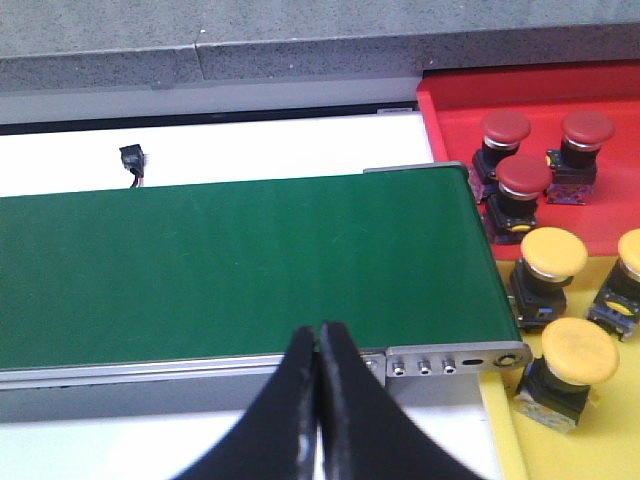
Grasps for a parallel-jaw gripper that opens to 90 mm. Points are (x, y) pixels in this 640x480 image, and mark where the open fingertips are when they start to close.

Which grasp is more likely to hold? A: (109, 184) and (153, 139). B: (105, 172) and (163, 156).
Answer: B

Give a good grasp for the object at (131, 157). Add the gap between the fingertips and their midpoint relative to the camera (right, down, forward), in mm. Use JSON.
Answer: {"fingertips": [[113, 167], [155, 158]], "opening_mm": 42, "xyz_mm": [-188, -67, 509]}

